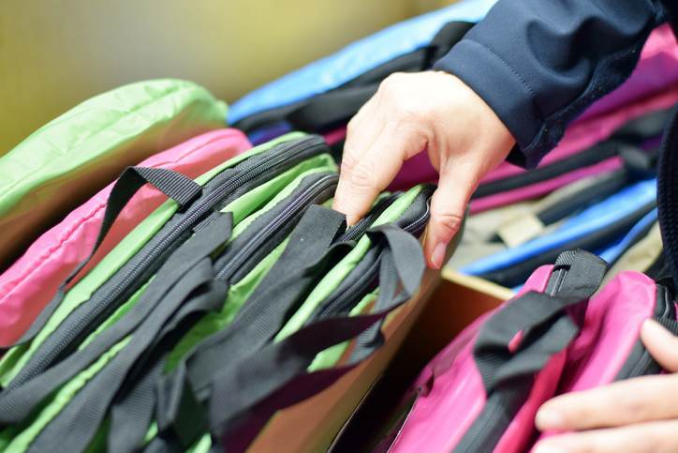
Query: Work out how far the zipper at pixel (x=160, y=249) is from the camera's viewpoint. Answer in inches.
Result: 24.9
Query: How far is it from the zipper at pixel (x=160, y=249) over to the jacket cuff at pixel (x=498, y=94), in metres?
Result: 0.289
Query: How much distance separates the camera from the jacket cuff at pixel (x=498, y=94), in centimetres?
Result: 71.9
